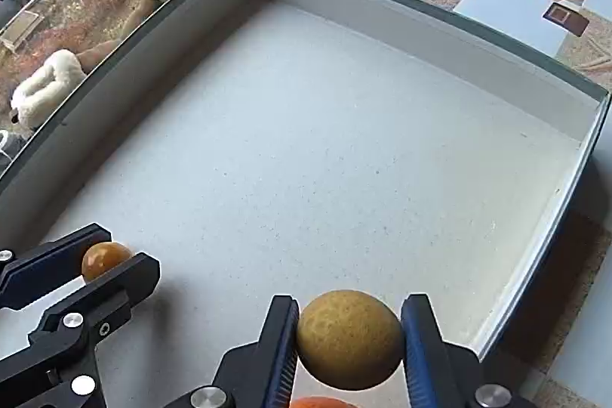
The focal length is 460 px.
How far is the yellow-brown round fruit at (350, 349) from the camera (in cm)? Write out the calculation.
Actual span: about 2.4 cm
Edge pixels: (350, 290), (350, 390)
Span in the image = 390 - 290 = 100 px
Distance from the camera = focal length * actual span / span in the image = 460 * 2.4 / 100 = 11.0 cm
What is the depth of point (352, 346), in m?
0.102
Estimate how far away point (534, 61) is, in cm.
17.5
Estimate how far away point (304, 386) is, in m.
0.155
